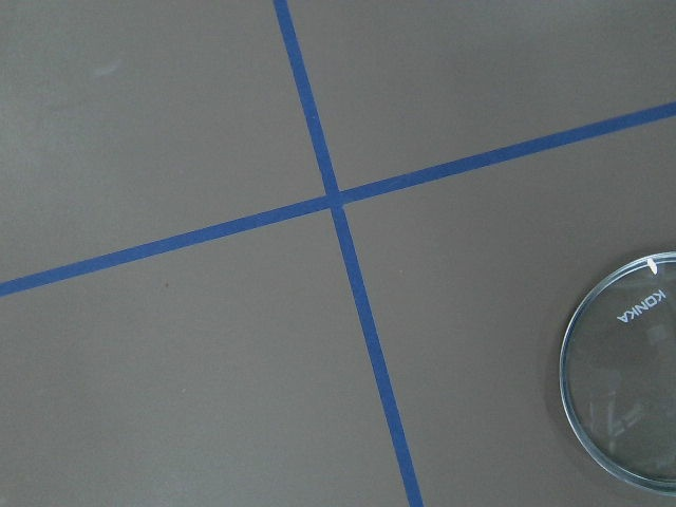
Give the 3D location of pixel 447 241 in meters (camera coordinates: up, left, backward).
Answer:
(0.011, -0.082, -0.368)

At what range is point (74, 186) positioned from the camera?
38.0cm

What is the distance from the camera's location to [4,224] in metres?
0.381

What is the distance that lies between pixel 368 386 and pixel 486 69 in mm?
254

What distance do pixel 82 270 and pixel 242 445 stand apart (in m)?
0.182

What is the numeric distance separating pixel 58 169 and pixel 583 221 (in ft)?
1.319

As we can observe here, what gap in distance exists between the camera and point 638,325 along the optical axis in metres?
0.361

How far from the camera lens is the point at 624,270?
0.355 m

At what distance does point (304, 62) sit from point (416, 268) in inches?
7.02

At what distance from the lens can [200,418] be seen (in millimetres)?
374

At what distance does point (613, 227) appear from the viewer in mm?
363

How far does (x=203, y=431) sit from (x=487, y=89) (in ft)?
1.104

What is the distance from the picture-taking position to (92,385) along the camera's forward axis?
14.87 inches

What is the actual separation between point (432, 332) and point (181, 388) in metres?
0.196

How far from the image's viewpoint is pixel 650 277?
0.360 metres

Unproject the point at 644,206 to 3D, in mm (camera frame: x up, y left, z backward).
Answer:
(36, -227, -362)

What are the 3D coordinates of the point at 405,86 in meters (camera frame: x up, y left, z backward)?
(0.128, -0.051, -0.370)

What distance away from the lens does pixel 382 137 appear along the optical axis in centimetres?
37.1
